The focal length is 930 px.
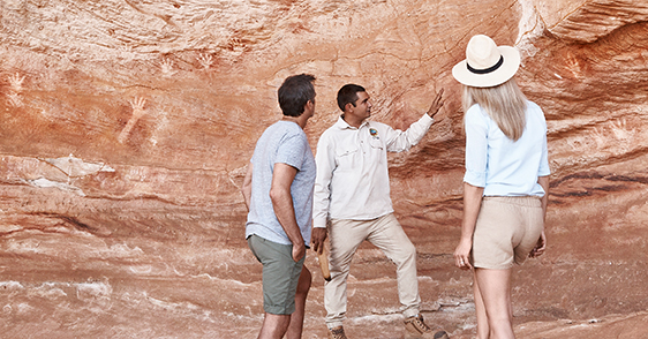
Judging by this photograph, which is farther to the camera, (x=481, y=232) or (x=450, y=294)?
(x=450, y=294)

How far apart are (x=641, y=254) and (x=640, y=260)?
37 mm

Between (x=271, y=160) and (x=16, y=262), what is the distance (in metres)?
3.28

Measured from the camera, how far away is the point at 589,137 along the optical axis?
230 inches

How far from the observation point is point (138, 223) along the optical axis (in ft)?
22.7

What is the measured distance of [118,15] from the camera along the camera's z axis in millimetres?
6945

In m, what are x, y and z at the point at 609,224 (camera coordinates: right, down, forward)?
(1.81, 0.36, 5.76)

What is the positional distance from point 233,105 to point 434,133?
1.59m

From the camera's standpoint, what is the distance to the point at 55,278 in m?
6.88

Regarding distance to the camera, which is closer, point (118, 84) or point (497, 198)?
point (497, 198)

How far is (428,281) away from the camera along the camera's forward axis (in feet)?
20.9

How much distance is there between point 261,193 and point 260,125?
100.0 inches

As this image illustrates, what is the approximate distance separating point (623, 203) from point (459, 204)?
1.16m

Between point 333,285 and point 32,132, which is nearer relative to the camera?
point 333,285

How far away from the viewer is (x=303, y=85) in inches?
173

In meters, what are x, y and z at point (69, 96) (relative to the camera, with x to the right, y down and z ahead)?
(-1.83, -0.54, 7.05)

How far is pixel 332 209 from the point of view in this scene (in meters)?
5.42

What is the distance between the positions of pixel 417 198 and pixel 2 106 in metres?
3.09

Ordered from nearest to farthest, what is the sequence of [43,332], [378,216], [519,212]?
[519,212]
[378,216]
[43,332]

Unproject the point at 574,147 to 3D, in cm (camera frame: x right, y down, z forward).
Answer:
(163, -14, 591)

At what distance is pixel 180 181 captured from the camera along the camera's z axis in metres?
6.90

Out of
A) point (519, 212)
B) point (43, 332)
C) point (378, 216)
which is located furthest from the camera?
point (43, 332)

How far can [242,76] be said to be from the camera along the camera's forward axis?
6.93 m
